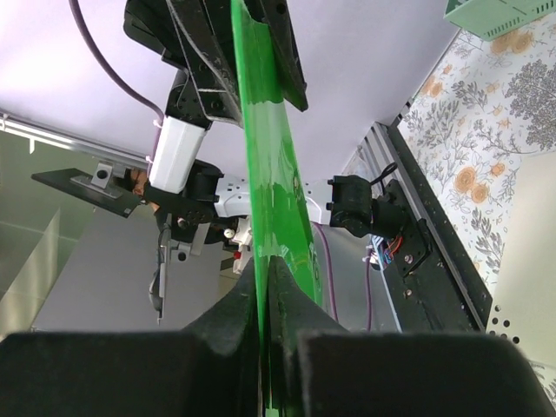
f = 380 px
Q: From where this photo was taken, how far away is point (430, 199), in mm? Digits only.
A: 629
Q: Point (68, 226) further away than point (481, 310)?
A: yes
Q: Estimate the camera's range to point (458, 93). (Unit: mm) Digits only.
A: 638
